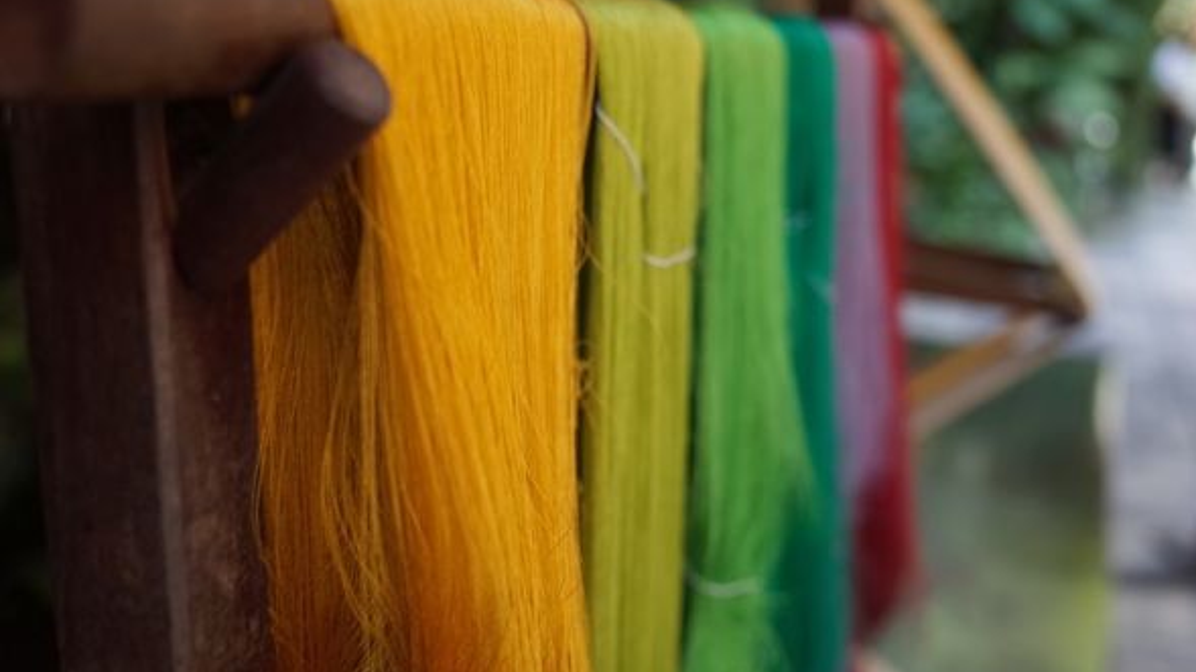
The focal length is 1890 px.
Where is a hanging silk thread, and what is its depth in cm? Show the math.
Pixel: (898, 445)
Edge pixels: (886, 35), (890, 612)
Apparent size = √((890 − 886)² + (612 − 35)²) = 577 px
Physical size ≈ 41.9 cm
Depth = focal length × physical size ÷ apparent size = 1890 × 41.9 ÷ 577 = 137.2 cm
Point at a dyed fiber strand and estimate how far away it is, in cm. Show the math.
Pixel: (859, 317)
Edge pixels: (847, 25), (866, 634)
Apparent size = √((866 − 847)² + (634 − 25)²) = 609 px
Physical size ≈ 41.8 cm
Depth = focal length × physical size ÷ apparent size = 1890 × 41.8 ÷ 609 = 129.7 cm
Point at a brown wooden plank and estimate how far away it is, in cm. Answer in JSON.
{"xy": [983, 124], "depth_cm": 157.2}
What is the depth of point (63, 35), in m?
0.725
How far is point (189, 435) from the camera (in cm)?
81.7
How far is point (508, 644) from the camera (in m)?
0.867
